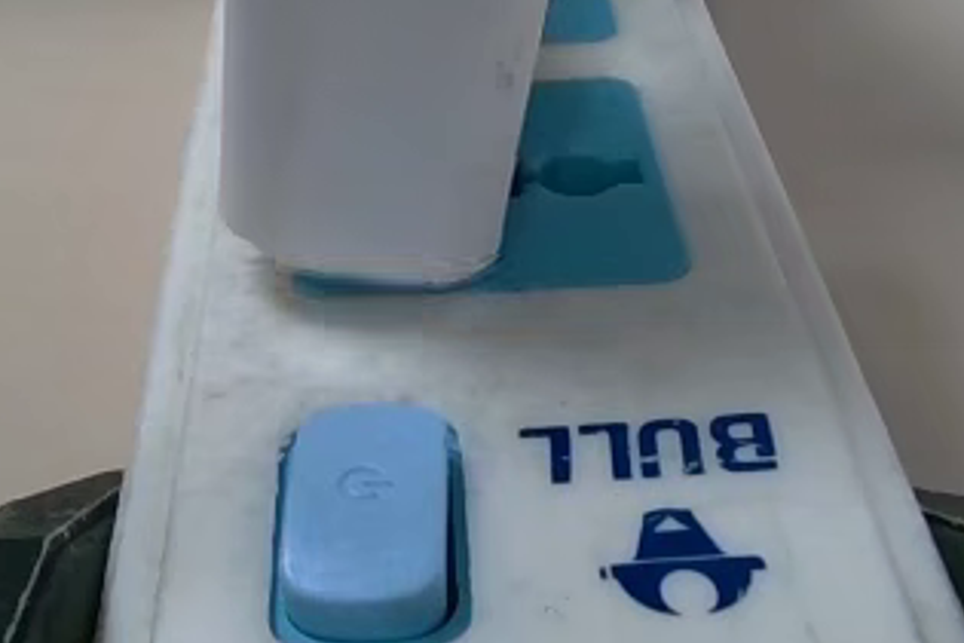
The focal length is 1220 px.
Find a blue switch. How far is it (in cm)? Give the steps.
Position in the image: (365, 571)
Opposite edges: (280, 526), (451, 526)
Size in the image = 451 - 280 = 171 px
True size ≈ 1.1 cm
Depth = focal length × true size / size in the image = 1220 × 1.1 / 171 = 7.8 cm
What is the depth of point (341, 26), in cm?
7.9
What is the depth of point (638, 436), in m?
0.08
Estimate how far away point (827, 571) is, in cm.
7.4
